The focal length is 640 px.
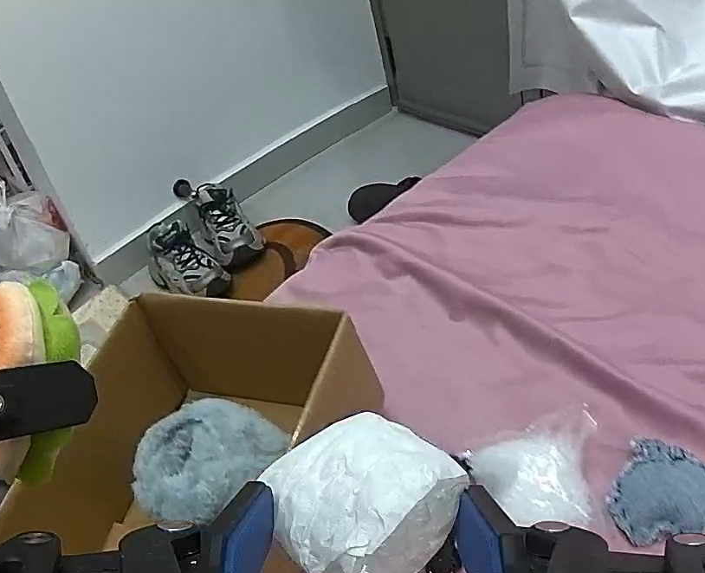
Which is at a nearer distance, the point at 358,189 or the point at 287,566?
the point at 287,566

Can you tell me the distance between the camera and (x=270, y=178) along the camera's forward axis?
4.999ft

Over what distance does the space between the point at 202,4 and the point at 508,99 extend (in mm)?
692

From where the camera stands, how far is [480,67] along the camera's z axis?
1.386m

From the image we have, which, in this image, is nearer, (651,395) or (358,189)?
(651,395)

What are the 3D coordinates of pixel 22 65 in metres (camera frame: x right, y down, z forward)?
(-0.617, -0.426, 1.052)

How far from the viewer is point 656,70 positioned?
1.865ft

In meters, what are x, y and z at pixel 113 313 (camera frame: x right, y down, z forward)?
(-0.479, 0.049, 1.237)

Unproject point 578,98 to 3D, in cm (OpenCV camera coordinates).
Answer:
(23.0, -19.7, 61.9)

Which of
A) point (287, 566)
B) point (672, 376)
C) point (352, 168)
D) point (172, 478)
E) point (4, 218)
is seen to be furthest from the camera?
point (352, 168)

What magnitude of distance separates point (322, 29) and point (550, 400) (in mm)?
1303

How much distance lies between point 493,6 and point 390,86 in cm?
45.1

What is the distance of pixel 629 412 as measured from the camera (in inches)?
13.54

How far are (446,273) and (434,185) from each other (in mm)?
131

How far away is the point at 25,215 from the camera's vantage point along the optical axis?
1.210 metres

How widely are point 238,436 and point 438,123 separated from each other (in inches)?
54.58

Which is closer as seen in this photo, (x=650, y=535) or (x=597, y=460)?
(x=650, y=535)

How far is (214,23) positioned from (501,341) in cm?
112.6

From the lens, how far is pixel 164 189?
137.3 cm

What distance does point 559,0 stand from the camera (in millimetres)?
607

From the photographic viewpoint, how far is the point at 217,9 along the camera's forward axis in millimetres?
1271

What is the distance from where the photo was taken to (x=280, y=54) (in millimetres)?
1417

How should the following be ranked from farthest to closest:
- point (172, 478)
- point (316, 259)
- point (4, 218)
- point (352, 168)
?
point (352, 168) > point (4, 218) > point (316, 259) > point (172, 478)
